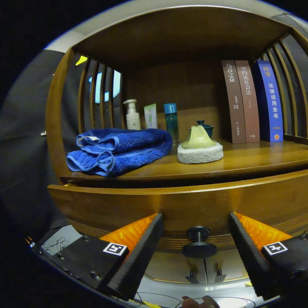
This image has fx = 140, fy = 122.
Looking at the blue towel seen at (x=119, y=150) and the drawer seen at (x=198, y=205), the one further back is the blue towel.
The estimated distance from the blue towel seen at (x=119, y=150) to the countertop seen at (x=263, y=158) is 21.9 cm.
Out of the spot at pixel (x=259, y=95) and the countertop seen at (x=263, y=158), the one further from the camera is the spot at pixel (x=259, y=95).
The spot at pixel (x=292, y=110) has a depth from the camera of 19.8 cm.
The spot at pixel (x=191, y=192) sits 12.0 cm from the camera.
